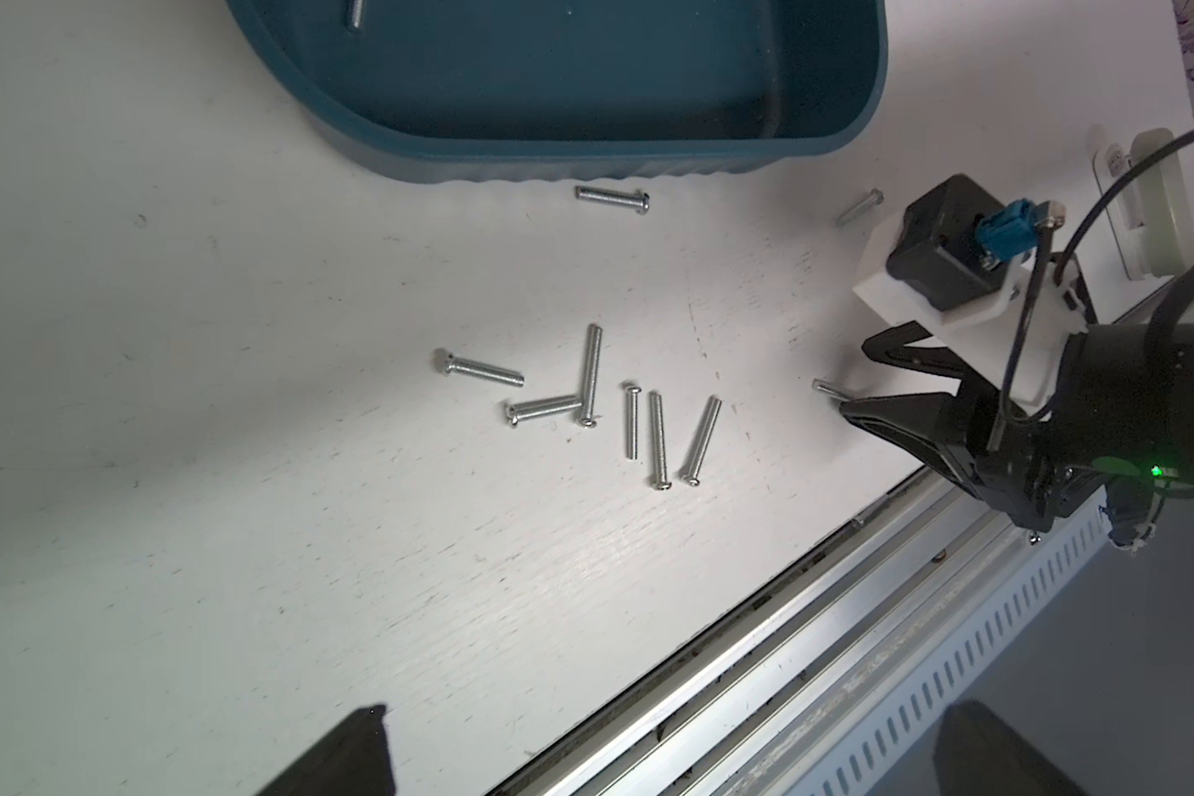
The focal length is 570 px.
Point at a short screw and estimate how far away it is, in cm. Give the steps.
Location: (453, 363)
Opposite edges: (439, 361), (523, 384)
Apparent size = √((523 − 439)² + (384 − 361)²) = 87 px
Real size ≈ 3.4 cm
Depth = focal length × real size ÷ apparent size = 570 × 3.4 ÷ 87 = 22.3 cm
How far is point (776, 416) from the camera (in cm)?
31.0
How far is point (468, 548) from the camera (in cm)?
24.0
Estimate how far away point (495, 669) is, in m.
0.246
